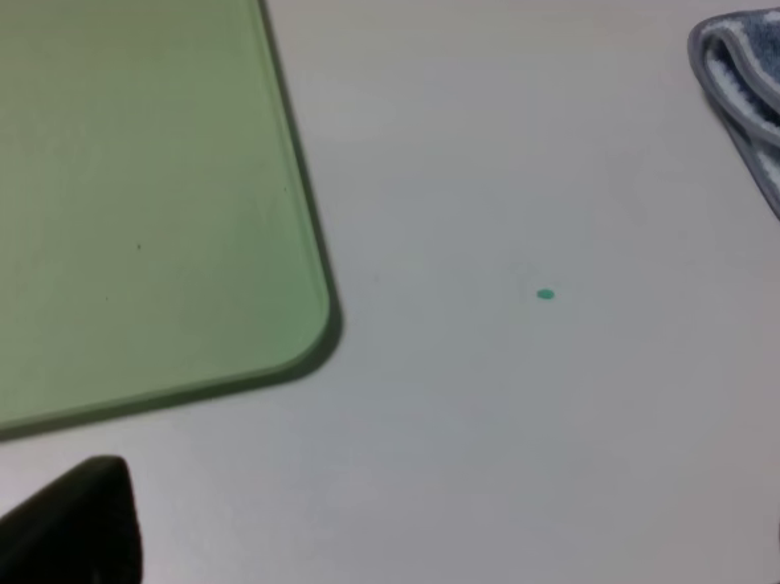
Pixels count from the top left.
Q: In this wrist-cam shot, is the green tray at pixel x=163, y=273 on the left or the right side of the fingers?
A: From what I can see, left.
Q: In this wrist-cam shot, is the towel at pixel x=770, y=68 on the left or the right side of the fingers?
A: From what I can see, right.
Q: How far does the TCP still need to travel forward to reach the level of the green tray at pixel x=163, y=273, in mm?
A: 263 mm ahead.
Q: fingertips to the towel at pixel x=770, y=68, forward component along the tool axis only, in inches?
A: Estimated 13.6 in.
